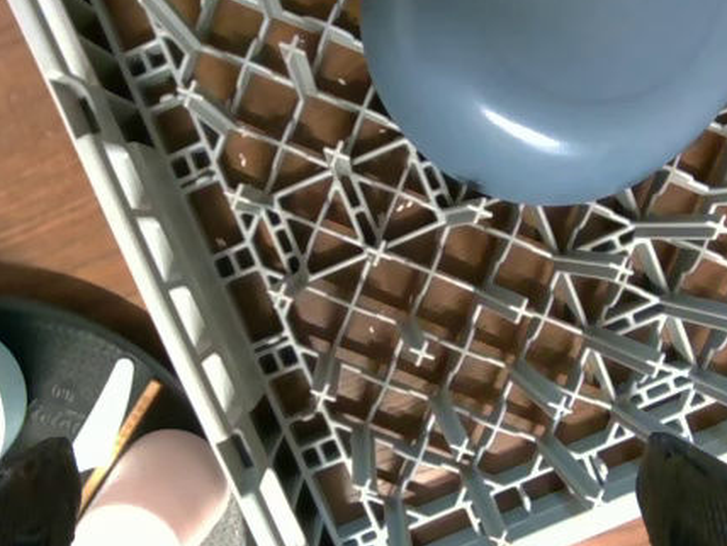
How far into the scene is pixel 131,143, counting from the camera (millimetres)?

302 millimetres

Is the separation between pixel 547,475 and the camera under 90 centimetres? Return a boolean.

true

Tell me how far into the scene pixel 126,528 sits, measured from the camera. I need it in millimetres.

282 millimetres

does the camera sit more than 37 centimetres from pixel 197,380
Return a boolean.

false

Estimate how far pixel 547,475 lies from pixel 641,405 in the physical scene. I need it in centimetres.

7.6 centimetres

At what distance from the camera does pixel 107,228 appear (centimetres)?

35.8 centimetres

